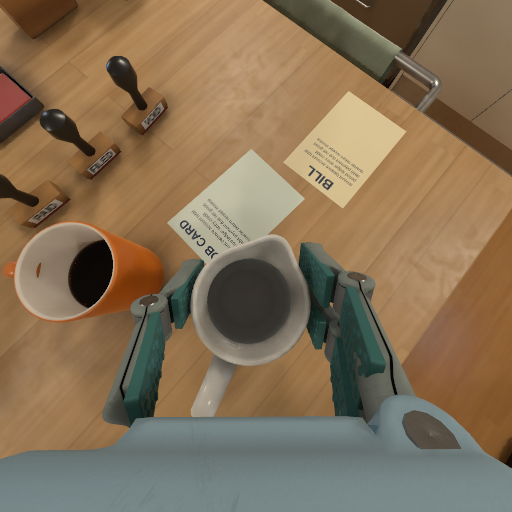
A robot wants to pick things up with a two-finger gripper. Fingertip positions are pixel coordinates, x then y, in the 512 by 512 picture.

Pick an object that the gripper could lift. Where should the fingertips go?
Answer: [[118, 108], [143, 70]]

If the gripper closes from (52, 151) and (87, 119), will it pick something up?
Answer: Yes

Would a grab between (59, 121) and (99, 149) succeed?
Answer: Yes

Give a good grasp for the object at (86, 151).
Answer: [[47, 144], [100, 130]]

